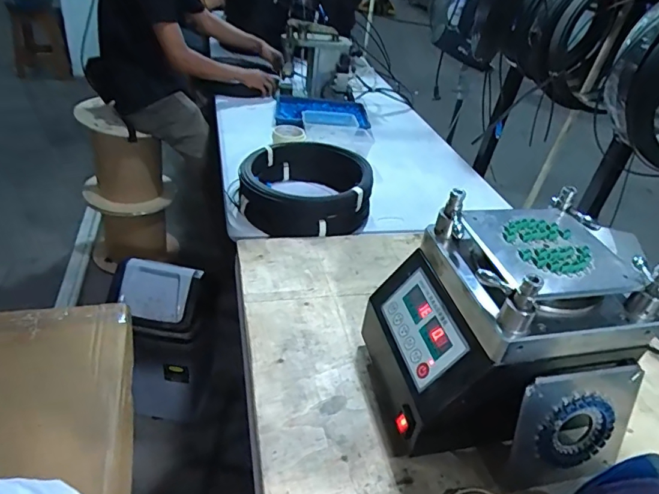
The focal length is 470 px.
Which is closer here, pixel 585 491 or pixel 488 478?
pixel 585 491

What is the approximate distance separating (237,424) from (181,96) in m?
1.216

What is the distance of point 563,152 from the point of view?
125.1cm

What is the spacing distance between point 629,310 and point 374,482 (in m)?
0.373

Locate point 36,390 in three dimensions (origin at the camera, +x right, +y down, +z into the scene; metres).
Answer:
(-0.532, 0.261, 0.856)

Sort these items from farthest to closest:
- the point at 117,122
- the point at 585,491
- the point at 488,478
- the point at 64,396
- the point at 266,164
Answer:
the point at 117,122 → the point at 266,164 → the point at 64,396 → the point at 488,478 → the point at 585,491

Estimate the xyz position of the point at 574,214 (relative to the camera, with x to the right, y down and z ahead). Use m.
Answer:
(0.342, -0.045, 0.660)

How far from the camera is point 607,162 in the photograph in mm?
1007

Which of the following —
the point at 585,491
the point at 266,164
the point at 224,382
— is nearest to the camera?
the point at 585,491

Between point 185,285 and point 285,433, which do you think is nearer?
point 285,433

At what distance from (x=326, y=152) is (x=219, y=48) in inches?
67.03

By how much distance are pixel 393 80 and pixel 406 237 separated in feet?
5.308

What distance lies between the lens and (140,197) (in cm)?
214.8

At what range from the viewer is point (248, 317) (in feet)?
2.651

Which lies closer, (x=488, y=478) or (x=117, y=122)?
(x=488, y=478)

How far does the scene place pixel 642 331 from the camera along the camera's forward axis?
55.4 centimetres

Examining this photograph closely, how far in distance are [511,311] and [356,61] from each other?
58.80 inches

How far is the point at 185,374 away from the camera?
1345mm

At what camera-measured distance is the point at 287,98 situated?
1.843 m

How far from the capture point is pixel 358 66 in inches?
70.87

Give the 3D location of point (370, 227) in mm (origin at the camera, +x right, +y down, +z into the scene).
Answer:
(96, -46, 1118)

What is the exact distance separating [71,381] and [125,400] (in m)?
0.116

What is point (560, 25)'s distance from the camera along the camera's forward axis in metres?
0.985
